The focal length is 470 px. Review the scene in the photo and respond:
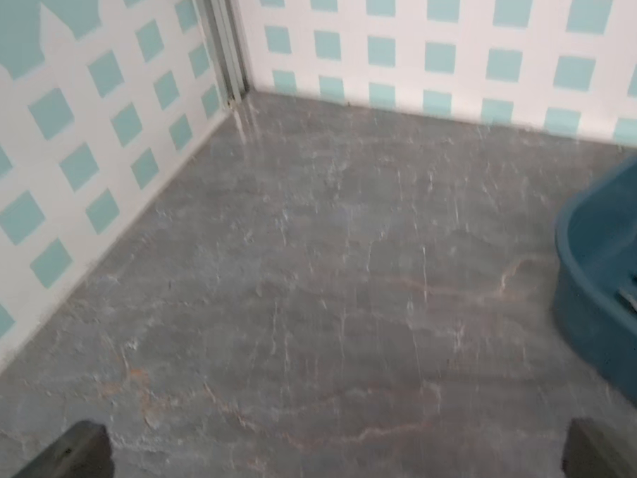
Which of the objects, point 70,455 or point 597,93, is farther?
point 597,93

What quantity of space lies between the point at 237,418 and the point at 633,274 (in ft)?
0.829

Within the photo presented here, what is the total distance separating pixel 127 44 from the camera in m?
0.401

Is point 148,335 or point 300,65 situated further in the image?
point 300,65

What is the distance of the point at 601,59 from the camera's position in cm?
38.3

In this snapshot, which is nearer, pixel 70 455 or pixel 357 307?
pixel 70 455

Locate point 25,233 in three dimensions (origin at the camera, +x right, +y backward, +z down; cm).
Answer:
(-21.9, -35.9, -0.6)

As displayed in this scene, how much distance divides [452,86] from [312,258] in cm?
23.7

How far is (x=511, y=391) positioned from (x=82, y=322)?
27.3cm

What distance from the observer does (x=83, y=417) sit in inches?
11.26

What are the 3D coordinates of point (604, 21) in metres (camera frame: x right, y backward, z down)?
(0.232, -0.363, -0.166)

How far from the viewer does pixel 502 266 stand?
312mm

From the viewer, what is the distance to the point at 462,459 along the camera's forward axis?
24.5 centimetres

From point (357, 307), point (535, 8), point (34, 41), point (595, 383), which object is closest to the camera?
point (595, 383)

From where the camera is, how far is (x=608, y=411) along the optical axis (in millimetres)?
250

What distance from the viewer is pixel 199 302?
0.325m

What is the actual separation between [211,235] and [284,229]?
0.187 feet

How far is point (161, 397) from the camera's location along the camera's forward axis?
0.285m

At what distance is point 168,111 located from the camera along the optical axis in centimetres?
46.4

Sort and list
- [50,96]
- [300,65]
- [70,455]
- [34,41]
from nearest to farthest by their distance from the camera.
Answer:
[70,455] → [34,41] → [50,96] → [300,65]

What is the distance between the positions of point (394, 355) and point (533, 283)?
100mm

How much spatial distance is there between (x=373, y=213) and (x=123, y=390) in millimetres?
196

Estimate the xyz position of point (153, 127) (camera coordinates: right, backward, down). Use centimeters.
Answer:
(-15.9, -45.1, -10.2)
